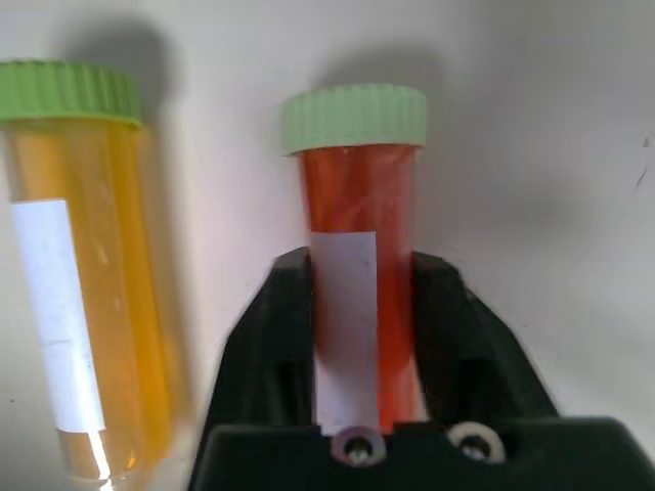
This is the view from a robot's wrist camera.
Looking at this photo, what's the depth of the spot at (353, 359)? A rough figure will do.
9 centimeters.
Where along the depth axis is the spot at (171, 143), counting from the camera? A rough figure will do.
11 centimeters.
Where along the depth axis is the red test tube at pixel (357, 194), counting from the camera? A rough figure will do.
8 centimeters.
What is the Euclidean distance between the red test tube at pixel (357, 194) and the spot at (171, 143)? A rough figure will do.
6 centimeters.
Report the depth value at the spot at (247, 338). A rough figure will do.
7 centimeters.
How much more remote from the camera is the spot at (590, 89) than the spot at (520, 355)? A rough figure will do.
3 centimeters.
how far is the spot at (353, 359) from the spot at (520, 355) in real life
A rough figure will do.
3 centimeters.
